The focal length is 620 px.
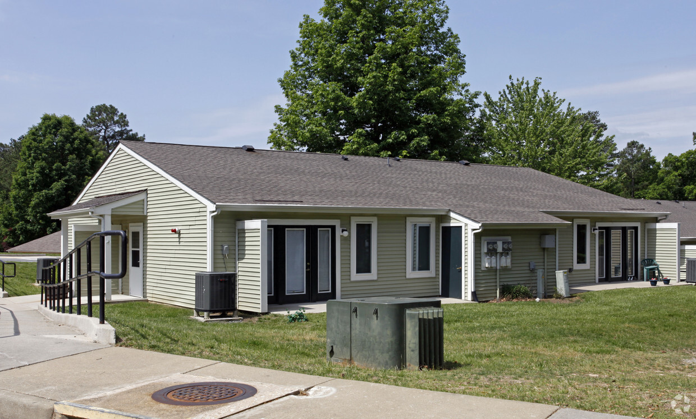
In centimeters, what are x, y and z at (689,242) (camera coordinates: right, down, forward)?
(1501, 146, 2714)

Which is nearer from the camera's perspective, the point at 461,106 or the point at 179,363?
the point at 179,363

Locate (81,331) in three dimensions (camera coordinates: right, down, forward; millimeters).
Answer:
(-4036, 1846, 9359)

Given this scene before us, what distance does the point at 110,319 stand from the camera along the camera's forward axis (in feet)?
33.7

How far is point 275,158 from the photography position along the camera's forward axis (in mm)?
19531

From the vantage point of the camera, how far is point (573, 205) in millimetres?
20922

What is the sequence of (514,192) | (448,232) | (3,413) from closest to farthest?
(3,413), (448,232), (514,192)

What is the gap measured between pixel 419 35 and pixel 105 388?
101 feet

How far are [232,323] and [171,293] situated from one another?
401cm

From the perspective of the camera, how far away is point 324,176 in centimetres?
1839

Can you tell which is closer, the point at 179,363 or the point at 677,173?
the point at 179,363

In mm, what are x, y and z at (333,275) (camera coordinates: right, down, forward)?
(-380, 1690, 15758)

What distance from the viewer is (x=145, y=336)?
351 inches

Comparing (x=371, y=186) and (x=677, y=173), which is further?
(x=677, y=173)

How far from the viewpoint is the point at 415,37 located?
33375 mm

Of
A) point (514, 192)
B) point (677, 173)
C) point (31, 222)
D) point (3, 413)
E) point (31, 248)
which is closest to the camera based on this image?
point (3, 413)

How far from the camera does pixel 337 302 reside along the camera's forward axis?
8.10m

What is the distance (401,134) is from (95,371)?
26642 millimetres

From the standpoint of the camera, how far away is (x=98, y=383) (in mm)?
6340

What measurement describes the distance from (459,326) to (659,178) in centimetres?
6088

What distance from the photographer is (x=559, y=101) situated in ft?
142

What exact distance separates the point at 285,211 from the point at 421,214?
4.16 meters

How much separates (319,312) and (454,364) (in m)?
5.93
